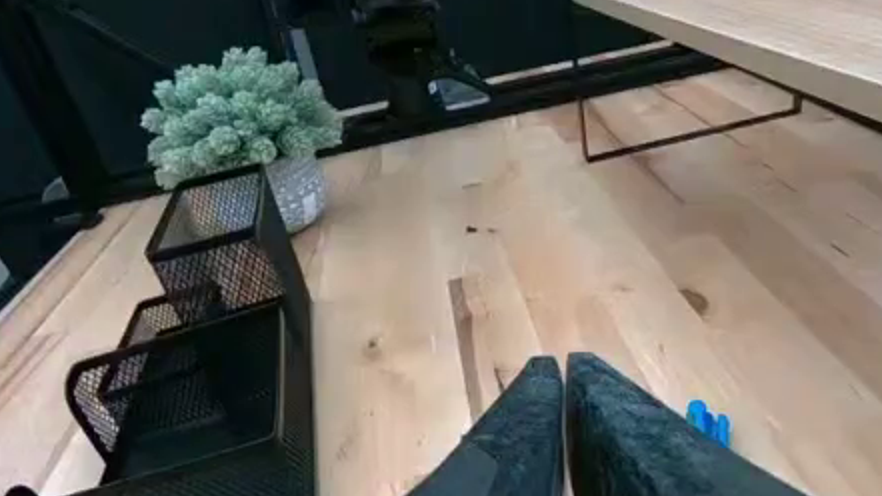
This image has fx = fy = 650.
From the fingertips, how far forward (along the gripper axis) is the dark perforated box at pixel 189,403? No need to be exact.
21 centimetres.
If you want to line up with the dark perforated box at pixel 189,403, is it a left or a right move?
Left.
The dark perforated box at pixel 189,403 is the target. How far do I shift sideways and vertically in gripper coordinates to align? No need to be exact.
18 centimetres to the left, 14 centimetres down.
